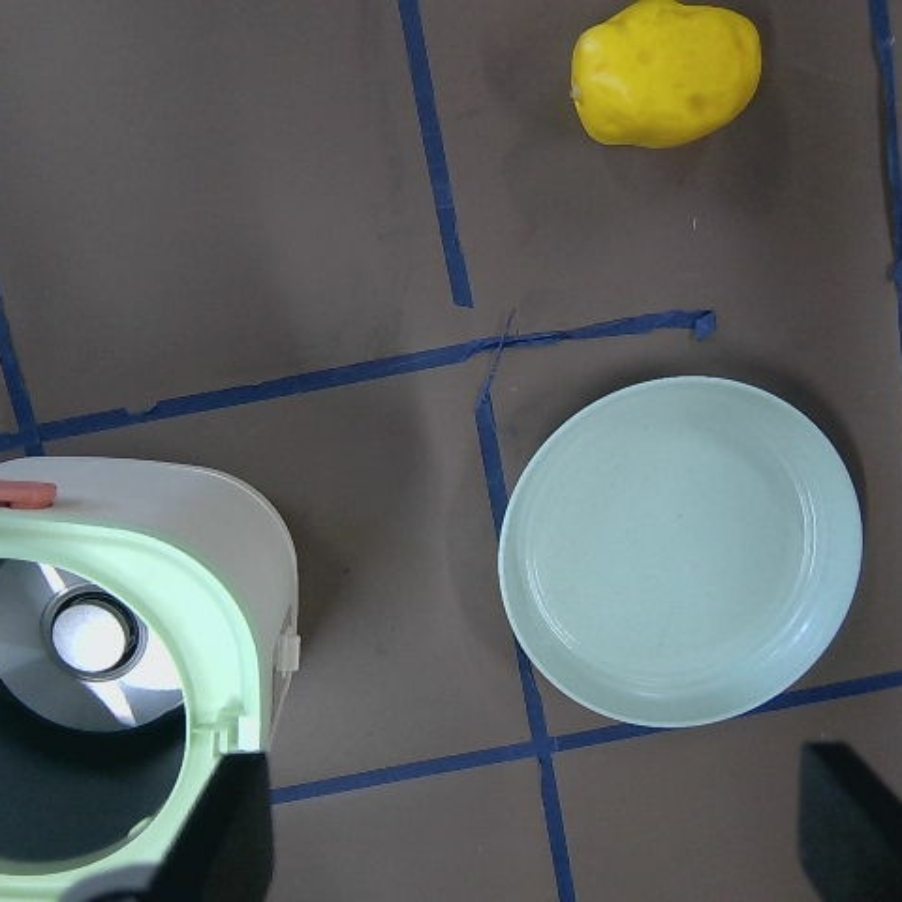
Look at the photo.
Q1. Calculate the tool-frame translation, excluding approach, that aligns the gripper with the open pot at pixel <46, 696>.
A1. 8.9 inches to the left and 3.7 inches down

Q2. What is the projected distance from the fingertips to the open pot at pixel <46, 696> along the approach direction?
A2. 10.9 inches

